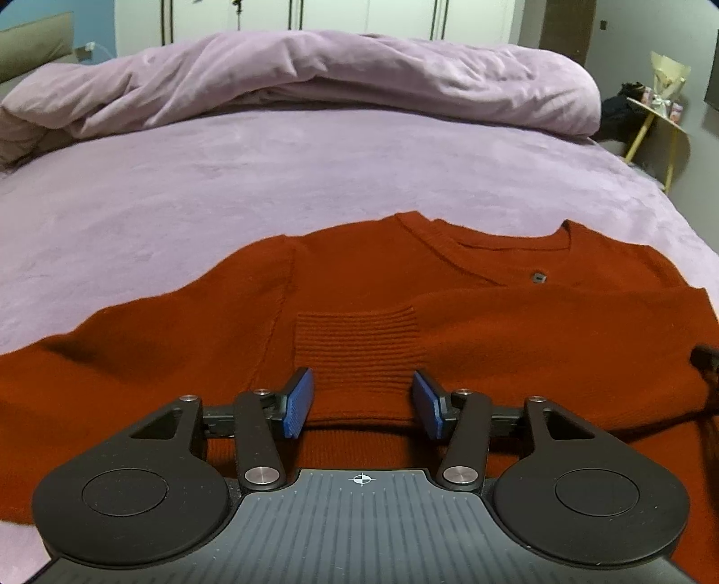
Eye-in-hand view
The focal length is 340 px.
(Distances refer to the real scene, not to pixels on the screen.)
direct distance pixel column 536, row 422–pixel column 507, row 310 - 0.128 metres
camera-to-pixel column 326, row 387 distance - 0.160 metres
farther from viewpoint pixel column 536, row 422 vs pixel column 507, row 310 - Pixel column 507, row 310
